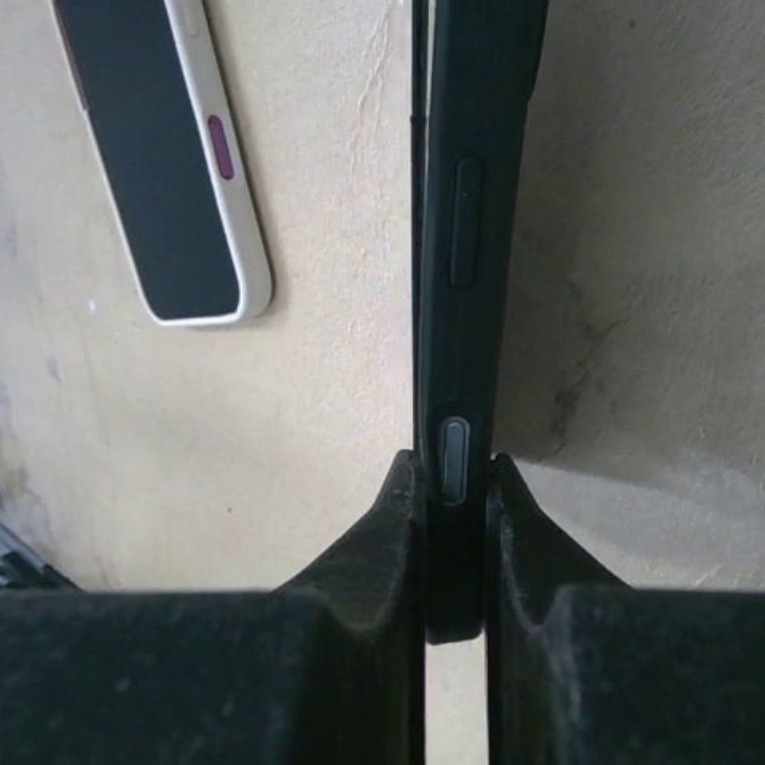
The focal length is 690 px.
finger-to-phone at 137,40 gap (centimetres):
17
